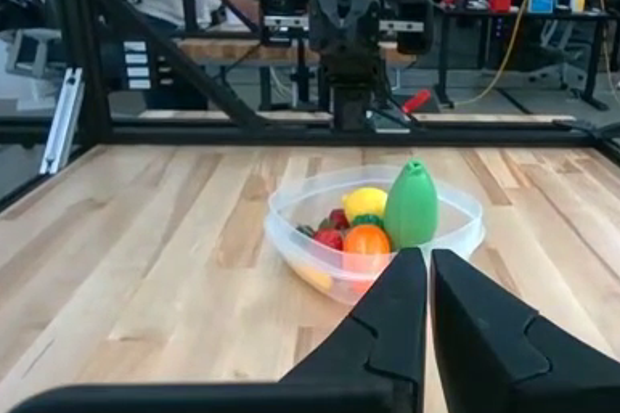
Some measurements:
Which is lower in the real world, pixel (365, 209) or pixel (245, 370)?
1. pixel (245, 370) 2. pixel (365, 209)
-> 1
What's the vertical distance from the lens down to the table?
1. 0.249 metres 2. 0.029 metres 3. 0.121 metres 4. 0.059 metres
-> 1
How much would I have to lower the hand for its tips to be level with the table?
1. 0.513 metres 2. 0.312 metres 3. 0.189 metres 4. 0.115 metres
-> 3
